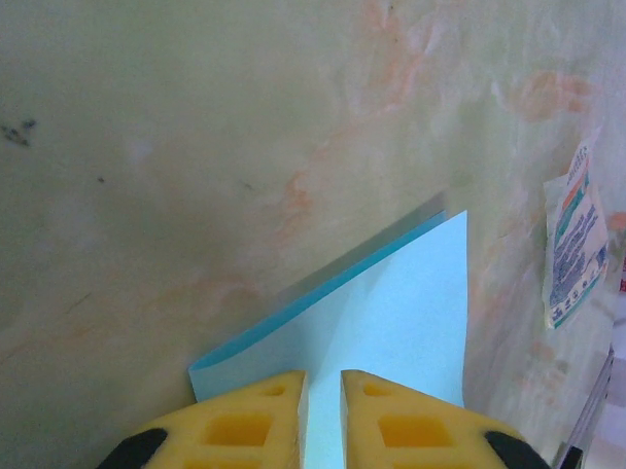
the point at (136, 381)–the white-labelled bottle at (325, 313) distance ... white-labelled bottle not found
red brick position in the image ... no red brick in view
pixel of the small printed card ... (574, 238)
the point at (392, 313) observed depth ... 4.7 inches
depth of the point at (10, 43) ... 2.0 inches
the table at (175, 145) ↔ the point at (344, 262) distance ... 2.0 inches
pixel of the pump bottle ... no pump bottle visible
